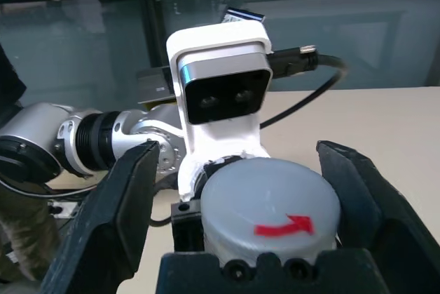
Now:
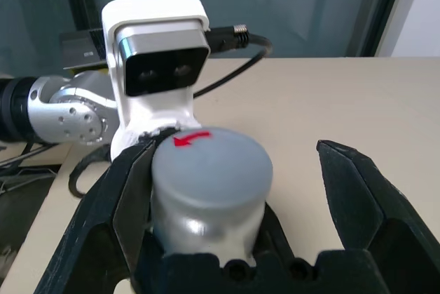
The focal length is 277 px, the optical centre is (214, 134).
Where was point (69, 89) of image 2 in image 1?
[146, 121]
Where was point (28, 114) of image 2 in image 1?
[112, 145]
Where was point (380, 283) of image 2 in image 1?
on the gripper
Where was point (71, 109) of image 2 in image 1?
[148, 140]
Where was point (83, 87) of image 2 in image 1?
[158, 119]
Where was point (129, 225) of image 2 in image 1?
on the gripper
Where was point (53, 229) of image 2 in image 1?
hidden
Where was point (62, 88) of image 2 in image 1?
[140, 120]
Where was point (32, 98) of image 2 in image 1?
[116, 130]
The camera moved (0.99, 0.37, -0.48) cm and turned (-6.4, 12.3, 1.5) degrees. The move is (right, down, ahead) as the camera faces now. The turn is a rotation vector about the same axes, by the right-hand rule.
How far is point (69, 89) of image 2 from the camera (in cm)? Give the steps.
Match in image 1: (146, 121)
Lens distortion: small
Without the rotation = (146, 121) rotated by (6.4, -12.3, -1.5) degrees = (76, 90)
Parallax in x = 76 - 69 = 7 px, too small to triangulate
Depth by eye: about 23.6 cm
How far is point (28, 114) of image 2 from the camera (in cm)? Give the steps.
Match in image 1: (112, 145)
Lens distortion: small
Without the rotation = (112, 145) rotated by (6.4, -12.3, -1.5) degrees = (37, 117)
Parallax in x = 37 - 28 = 9 px, too small to triangulate
Depth by eye: about 24.1 cm
